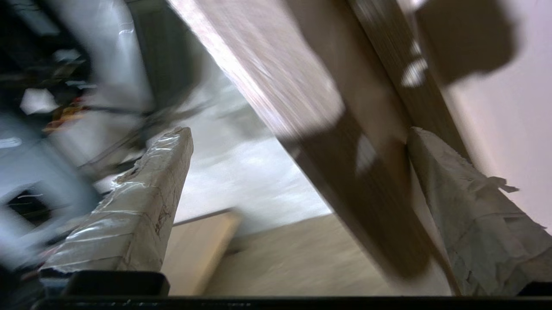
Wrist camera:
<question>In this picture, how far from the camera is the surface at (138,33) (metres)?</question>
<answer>Maybe 0.354 metres.</answer>
